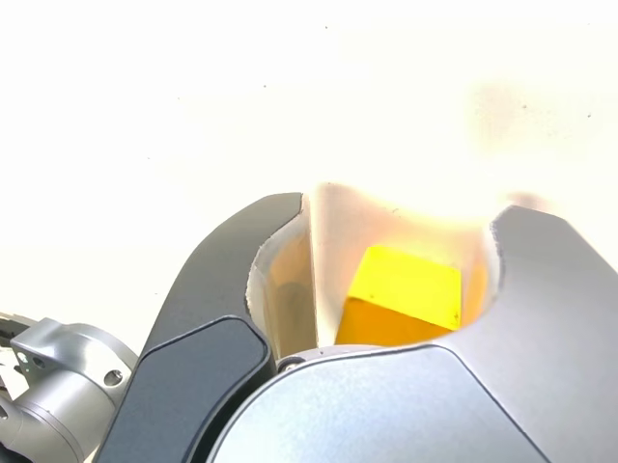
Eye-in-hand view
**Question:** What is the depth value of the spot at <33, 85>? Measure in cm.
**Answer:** It's 19.8 centimeters away.

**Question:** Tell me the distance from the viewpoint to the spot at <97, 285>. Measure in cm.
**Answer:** Roughly 25.8 centimeters.

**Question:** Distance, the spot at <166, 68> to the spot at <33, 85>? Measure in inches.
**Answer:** ~3.5 inches

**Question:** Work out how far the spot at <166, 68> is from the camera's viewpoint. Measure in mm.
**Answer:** About 165 millimeters.

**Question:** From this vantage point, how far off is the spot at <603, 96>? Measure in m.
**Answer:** About 0.115 meters from the camera.

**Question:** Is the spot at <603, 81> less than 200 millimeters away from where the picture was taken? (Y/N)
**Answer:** Y

